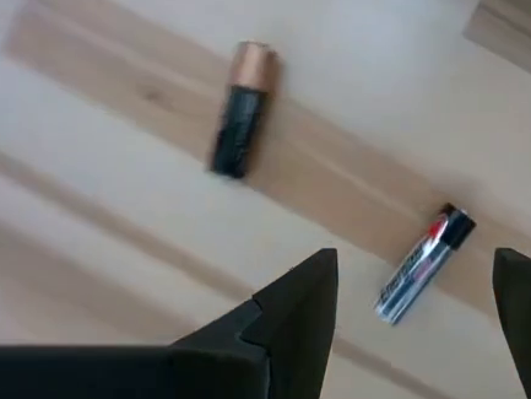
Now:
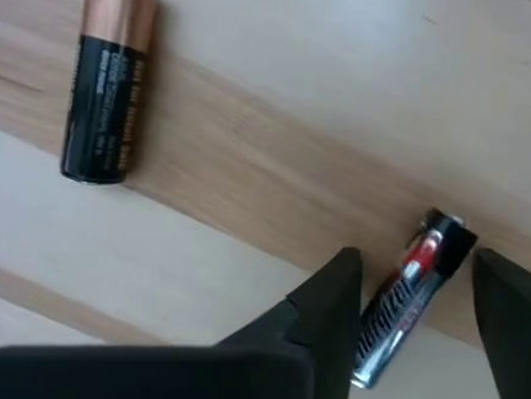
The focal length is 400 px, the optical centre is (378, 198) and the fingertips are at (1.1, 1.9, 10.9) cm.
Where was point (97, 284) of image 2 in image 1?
[221, 251]
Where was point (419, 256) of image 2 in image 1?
[438, 232]
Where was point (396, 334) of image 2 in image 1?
[415, 287]
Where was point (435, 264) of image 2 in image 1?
[445, 239]
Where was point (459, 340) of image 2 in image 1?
[460, 299]
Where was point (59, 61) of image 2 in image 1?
[210, 98]
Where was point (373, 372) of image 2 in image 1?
[396, 314]
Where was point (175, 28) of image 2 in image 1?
[287, 80]
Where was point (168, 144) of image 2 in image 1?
[273, 155]
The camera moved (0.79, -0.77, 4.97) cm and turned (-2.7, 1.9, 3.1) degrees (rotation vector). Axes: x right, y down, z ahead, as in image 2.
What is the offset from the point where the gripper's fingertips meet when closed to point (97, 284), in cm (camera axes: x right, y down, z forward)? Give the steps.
In image 1: (221, 251)
Lens distortion: small
With the camera's turn undone = (221, 251) rotated by (2.7, -1.9, -3.1) degrees = (209, 241)
Disparity in x = 209 - 97 = 112 px
Pixels from centre = 209 - 378 = -169 px
Depth = (focal length × move right - pixels from centre × move ahead) / disparity = (400 × 0.79 - (-169) × 4.97) / 112 = (316 - (-839.93)) / 112 = 1155.93 / 112 = 10.3 cm
Right of the camera = (x - centre x) × depth / focal length = (97 - 378) × 10.3 / 400 = -7.2 cm
Down from the camera = (y - centre y) × depth / focal length = (284 - 198) × 10.3 / 400 = 2.2 cm
Offset = (right, down, depth) - fingertips = (-7.2, 2.2, 10.3) - (1.1, 1.9, 10.9) = (-8.3, 0.3, -0.6) cm
Between the fingers? no
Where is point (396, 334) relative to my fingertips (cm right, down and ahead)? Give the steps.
In image 1: (415, 287)
Lens distortion: small
With the camera's turn undone = (415, 287) rotated by (2.7, -1.9, -3.1) degrees = (406, 265)
Disparity in y = 265 - 334 = -69 px
Pixels from centre = 265 - 198 = 67 px
Depth = (focal length × move down - pixels from centre × move ahead) / disparity = (400 × (-0.77) - 67 × 4.97) / (-69) = (-308 - 332.99) / (-69) = -640.99 / (-69) = 9.3 cm
Right of the camera = (x - centre x) × depth / focal length = (396 - 378) × 9.3 / 400 = 0.4 cm
Down from the camera = (y - centre y) × depth / focal length = (334 - 198) × 9.3 / 400 = 3.2 cm
Offset = (right, down, depth) - fingertips = (0.4, 3.2, 9.3) - (1.1, 1.9, 10.9) = (-0.7, 1.3, -1.6) cm
Between the fingers? yes
